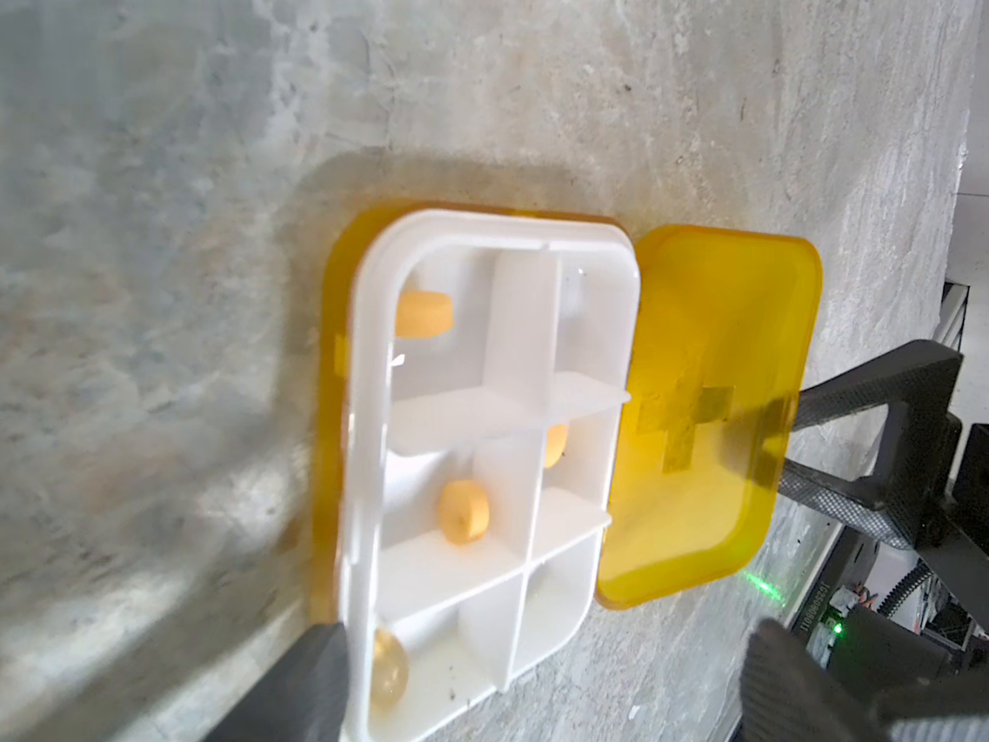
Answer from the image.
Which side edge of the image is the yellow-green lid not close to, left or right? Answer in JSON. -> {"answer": "left"}
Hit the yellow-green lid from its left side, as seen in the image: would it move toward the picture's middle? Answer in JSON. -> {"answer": "no"}
